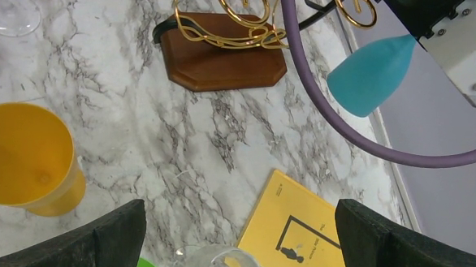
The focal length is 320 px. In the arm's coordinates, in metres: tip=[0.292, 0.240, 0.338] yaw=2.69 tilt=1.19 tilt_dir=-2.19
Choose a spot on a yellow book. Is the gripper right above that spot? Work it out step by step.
Yellow book: at (289, 234)
Going straight down, the gripper lands at: (150, 239)
Offset right in the image ≈ 0.207 m
Offset up in the image ≈ 0.009 m
Image right, in the arm's axes = (cos(yaw), sin(yaw)) = (cos(2.69), sin(2.69)) = (-0.900, 0.436)
Image up, in the arm's axes = (-sin(yaw), cos(yaw)) = (-0.436, -0.900)
Move = offset right × image right + offset up × image up = 0.207 × (-0.900, 0.436) + 0.009 × (-0.436, -0.900) = (-0.190, 0.082) m
Goal = tip + move = (0.292, 0.240) + (-0.190, 0.082) = (0.102, 0.322) m
Length of the move = √((-0.190)² + 0.082²) = 0.207 m
Lined up (within 0.02 m)? 0.207 ≥ 0.02, so no
